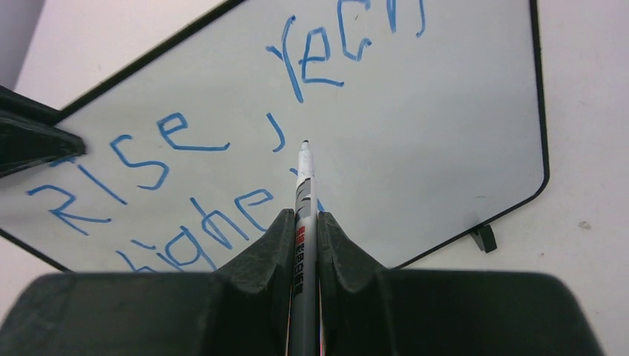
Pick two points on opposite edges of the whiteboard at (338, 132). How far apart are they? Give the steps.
True size: about 36.0 cm
Opposite edges: (84, 138), (544, 128)
Apparent size = sqrt((544 - 84)^2 + (138 - 128)^2) = 460 px
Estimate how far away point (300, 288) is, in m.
0.10
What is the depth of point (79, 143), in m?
0.21
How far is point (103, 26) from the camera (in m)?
0.58
